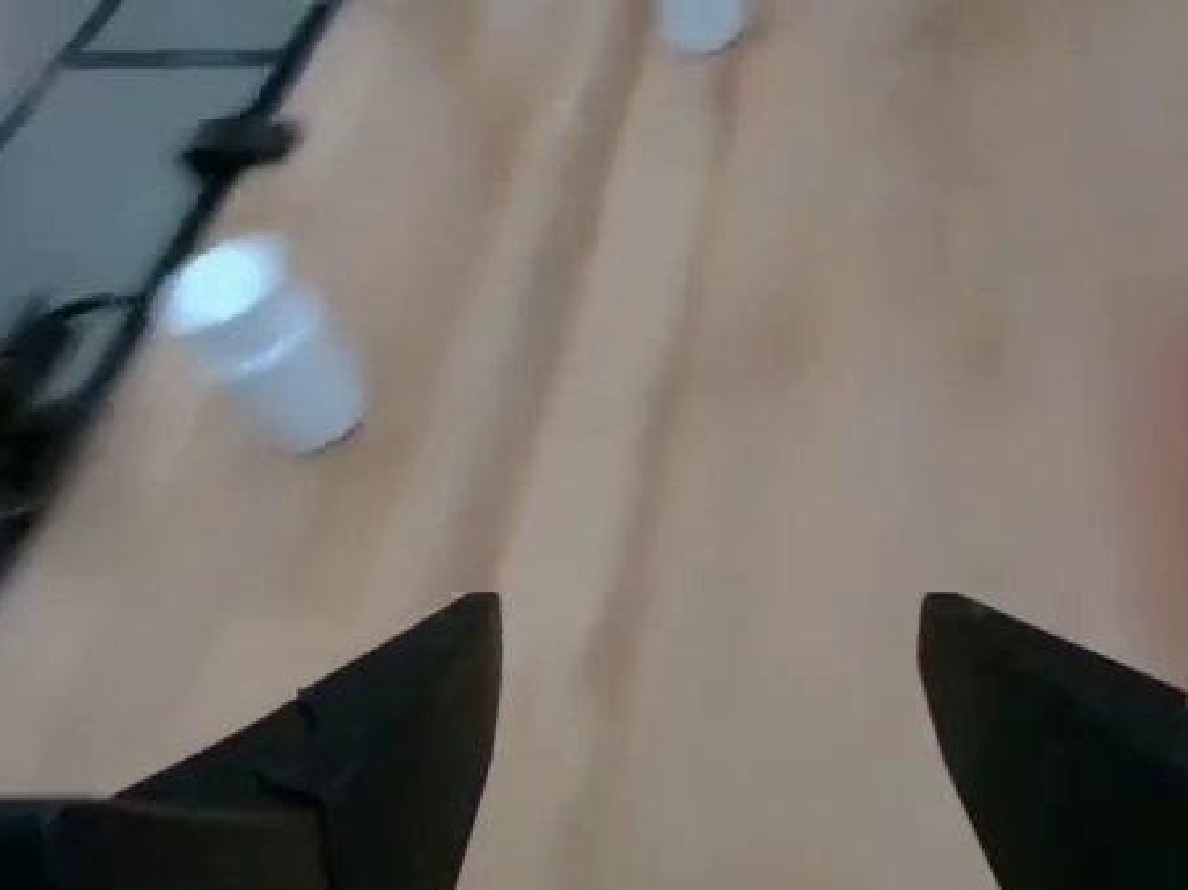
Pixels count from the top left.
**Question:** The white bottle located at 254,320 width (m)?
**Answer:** 0.042 m

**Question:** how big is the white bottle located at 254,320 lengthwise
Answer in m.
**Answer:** 0.077 m

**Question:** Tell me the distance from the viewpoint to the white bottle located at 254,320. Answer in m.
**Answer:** 0.267 m

